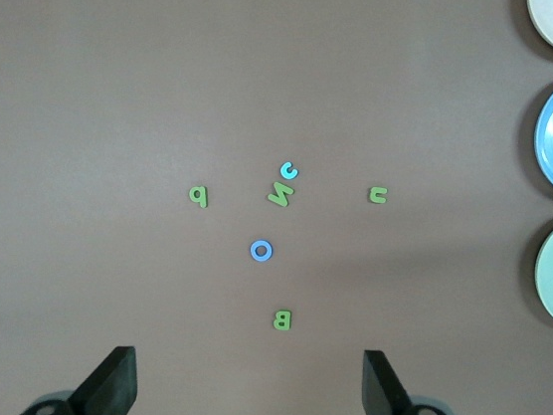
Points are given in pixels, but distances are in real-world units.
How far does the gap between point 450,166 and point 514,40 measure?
0.213 metres

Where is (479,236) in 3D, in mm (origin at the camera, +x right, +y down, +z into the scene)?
(324, 46, 611)

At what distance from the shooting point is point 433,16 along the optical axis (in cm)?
59.3

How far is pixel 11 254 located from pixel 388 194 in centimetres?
60.4

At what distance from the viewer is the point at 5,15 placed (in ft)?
1.918

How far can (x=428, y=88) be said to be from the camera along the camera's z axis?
0.598 metres

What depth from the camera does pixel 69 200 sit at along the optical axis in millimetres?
600

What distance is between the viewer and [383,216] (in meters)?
0.607

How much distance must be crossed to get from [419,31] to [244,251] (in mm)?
430

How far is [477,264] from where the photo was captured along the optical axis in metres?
0.613

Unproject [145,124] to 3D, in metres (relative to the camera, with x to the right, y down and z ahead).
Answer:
(-0.201, -0.126, 0.596)

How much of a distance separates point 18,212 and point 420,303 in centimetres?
65.5

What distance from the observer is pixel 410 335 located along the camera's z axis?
24.33 inches

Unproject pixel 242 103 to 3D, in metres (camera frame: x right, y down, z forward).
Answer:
(-0.053, -0.159, 0.596)

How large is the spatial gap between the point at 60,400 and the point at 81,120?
57.3 centimetres

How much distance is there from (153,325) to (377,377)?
556 mm

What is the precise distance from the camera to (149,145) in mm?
597

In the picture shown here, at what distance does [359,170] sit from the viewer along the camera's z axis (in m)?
0.603
